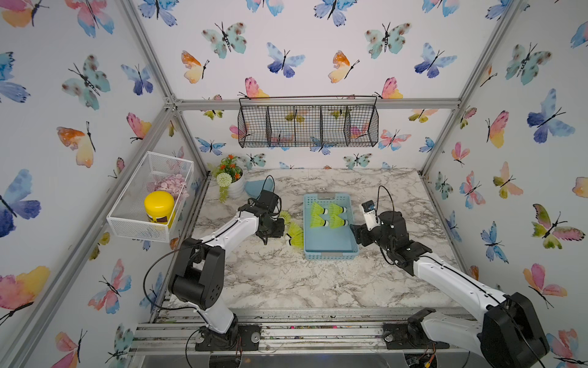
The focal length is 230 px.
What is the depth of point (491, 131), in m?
0.823
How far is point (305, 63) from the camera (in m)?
0.857
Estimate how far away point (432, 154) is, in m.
1.161
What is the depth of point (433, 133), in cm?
107.9
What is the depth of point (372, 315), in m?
0.822
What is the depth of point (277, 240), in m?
0.979
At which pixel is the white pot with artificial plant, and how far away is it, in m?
(229, 175), 1.025 m
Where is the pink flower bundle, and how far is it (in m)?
(175, 184), 0.704 m
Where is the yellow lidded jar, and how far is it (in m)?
(159, 205), 0.642 m
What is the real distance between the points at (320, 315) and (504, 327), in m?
0.548
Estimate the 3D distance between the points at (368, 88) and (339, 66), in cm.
15.1
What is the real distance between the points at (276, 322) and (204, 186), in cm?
77.5
